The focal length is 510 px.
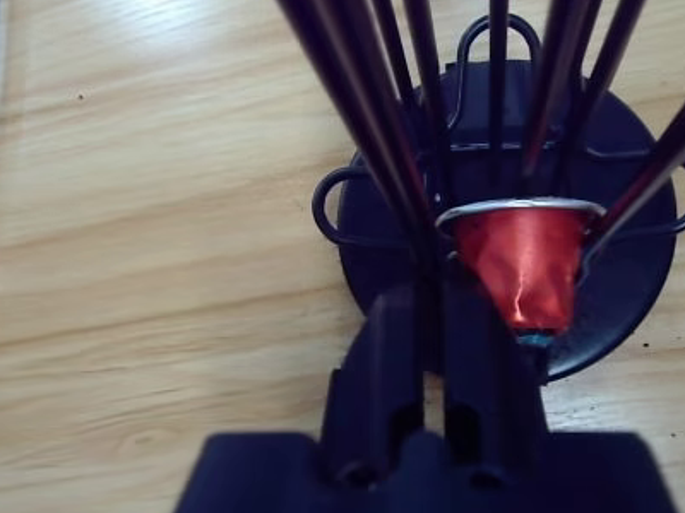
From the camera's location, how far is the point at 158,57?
22.2cm

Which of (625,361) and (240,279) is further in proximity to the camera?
(240,279)

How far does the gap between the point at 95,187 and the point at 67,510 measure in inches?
4.73

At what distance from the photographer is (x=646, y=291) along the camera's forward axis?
5.85 inches

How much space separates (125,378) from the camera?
0.640 ft

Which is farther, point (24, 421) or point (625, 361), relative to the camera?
point (24, 421)

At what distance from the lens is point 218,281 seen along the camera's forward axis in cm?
19.4

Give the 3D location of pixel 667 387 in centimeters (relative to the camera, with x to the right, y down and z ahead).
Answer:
(10.3, 4.1, 14.6)

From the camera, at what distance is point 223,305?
19.2cm

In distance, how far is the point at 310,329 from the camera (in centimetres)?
18.1

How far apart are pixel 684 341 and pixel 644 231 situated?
42mm

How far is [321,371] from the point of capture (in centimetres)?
17.7

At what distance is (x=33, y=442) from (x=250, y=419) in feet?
0.276

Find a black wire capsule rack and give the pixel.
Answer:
(617, 289)

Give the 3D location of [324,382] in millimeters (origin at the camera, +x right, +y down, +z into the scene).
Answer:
(-6, 43, 175)

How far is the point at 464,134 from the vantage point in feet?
0.558

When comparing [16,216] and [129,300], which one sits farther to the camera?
[16,216]

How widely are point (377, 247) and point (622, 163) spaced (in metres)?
0.084
